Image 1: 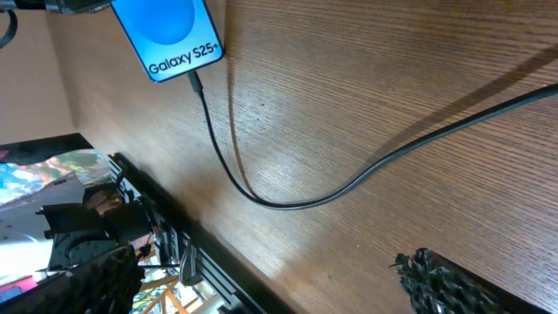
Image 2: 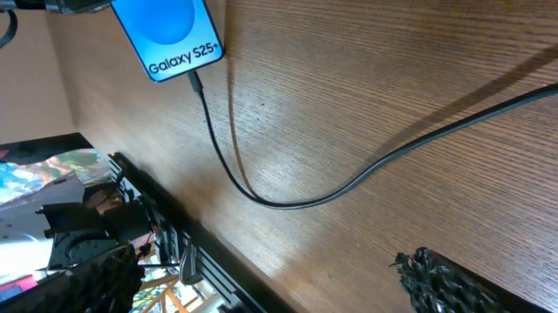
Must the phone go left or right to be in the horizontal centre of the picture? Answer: right
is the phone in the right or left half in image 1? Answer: left
